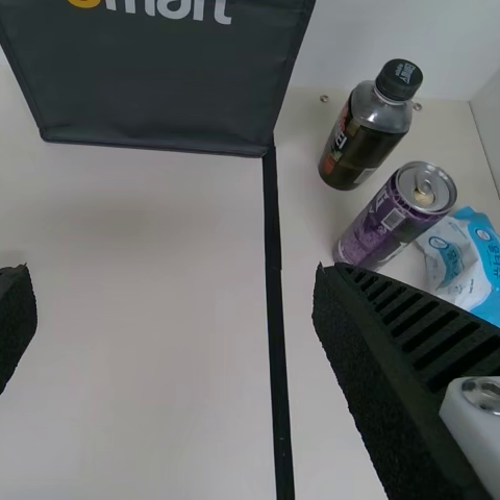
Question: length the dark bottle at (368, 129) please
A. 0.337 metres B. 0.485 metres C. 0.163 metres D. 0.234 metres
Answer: C

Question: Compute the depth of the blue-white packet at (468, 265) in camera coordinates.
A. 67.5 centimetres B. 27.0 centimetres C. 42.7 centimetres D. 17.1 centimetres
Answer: C

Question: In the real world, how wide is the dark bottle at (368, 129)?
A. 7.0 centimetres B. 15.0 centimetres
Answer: A

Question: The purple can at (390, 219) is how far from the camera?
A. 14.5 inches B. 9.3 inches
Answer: A

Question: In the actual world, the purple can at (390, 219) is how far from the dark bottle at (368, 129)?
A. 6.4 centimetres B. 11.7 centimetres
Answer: B

